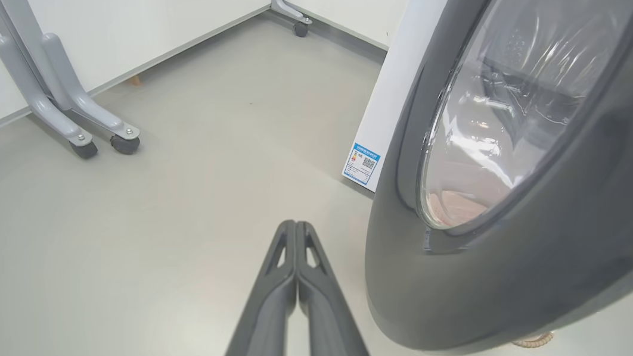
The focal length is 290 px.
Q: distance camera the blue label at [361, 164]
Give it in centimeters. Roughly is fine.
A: Roughly 68 centimeters from the viewpoint.
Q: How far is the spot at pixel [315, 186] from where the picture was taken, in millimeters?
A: I'd say 700 millimeters.
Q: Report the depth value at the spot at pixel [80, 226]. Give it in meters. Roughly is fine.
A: Around 0.48 meters.
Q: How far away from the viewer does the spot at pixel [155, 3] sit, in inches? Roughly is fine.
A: Close to 30 inches.
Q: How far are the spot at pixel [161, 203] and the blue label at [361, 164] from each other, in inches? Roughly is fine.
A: Somewhere around 17 inches.
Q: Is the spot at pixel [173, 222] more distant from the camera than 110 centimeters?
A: no
